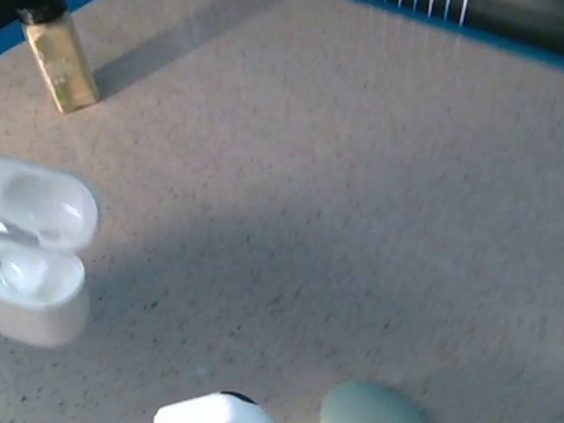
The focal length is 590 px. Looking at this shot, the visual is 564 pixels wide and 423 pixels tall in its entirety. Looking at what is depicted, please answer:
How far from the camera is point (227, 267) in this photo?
0.424 m

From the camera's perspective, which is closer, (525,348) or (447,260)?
(525,348)

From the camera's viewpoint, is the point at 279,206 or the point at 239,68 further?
the point at 239,68

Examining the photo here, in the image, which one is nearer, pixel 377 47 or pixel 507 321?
pixel 507 321

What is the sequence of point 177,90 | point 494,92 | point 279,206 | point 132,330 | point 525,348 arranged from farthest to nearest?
point 177,90, point 494,92, point 279,206, point 132,330, point 525,348

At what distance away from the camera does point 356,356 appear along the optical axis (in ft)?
1.216

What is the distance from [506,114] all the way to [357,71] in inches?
5.55

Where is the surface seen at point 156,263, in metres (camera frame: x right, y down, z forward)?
(-0.094, 0.039, 0.432)

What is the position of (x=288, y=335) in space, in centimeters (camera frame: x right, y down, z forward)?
(0.4, 8.1, 38.3)

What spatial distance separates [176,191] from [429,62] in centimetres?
27.6

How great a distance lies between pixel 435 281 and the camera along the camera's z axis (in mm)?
406

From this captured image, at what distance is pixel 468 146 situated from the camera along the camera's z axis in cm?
49.4

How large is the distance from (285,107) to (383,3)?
211 millimetres

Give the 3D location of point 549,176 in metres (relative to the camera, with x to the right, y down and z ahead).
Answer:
(0.204, -0.026, 0.466)

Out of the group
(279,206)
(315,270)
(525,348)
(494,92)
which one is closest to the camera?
(525,348)

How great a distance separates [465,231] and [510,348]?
9.6 centimetres

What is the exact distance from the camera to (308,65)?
0.587 m

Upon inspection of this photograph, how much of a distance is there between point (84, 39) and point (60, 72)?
139mm

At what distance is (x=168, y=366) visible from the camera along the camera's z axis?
372 millimetres

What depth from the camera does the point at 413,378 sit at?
0.358 metres

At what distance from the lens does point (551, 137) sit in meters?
0.495

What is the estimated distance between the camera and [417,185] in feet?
1.535

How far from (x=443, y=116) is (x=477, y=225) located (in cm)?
12.5
